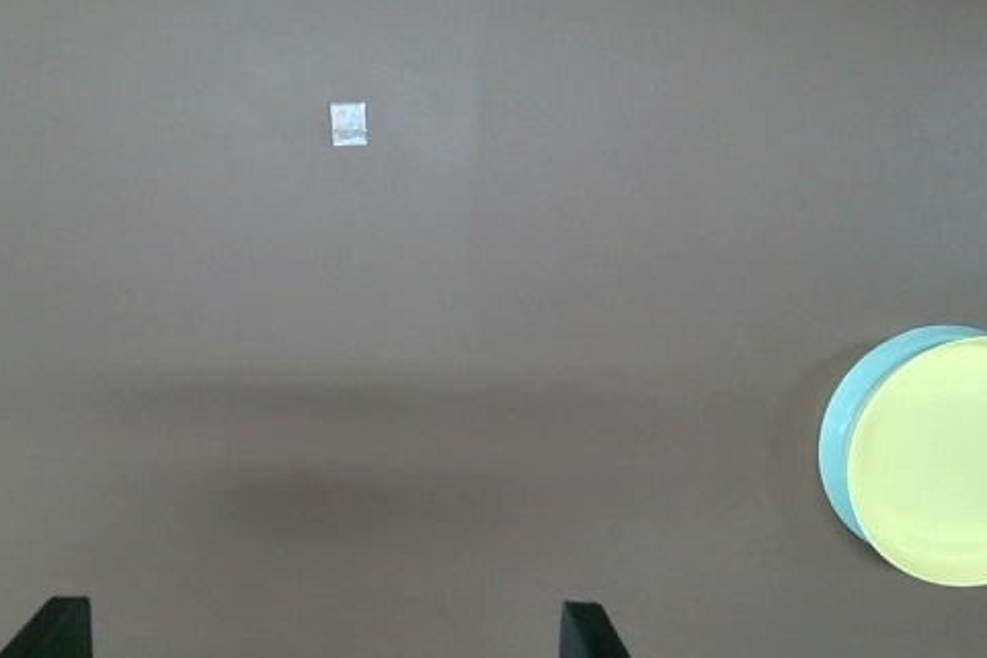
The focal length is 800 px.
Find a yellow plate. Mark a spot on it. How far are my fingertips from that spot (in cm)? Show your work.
Where the fingertips would meet: at (327, 618), depth ≈ 16.4 cm
Yellow plate: at (938, 443), depth ≈ 58.3 cm
Ahead = object depth - fingertip depth = 58.3 - 16.4 = 41.9 cm
Right of the fingertips ≈ 42.5 cm
Down from the fingertips ≈ 3.1 cm
Straight-line distance = sqrt(ahead^2 + right^2 + down^2) = sqrt(41.9^2 + 42.5^2 + 3.1^2) = 59.8 cm
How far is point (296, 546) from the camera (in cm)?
60.0
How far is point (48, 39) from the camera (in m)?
0.554
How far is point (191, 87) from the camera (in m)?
0.560
